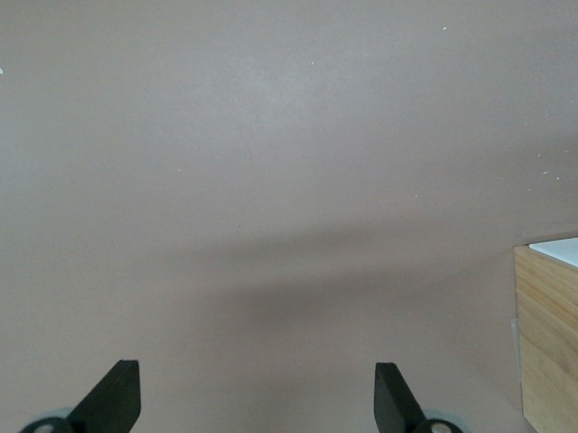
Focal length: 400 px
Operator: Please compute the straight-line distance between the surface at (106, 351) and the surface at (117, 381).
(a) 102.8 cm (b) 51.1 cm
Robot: (b) 51.1 cm
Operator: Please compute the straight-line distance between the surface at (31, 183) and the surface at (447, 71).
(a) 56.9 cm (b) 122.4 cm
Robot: (a) 56.9 cm
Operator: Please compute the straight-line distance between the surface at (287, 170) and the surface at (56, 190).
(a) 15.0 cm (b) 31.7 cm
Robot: (b) 31.7 cm
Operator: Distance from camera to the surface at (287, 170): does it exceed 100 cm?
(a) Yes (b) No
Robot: (b) No
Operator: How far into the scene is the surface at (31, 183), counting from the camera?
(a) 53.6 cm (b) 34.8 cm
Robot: (a) 53.6 cm
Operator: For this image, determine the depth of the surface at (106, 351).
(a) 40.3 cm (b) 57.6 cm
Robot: (b) 57.6 cm
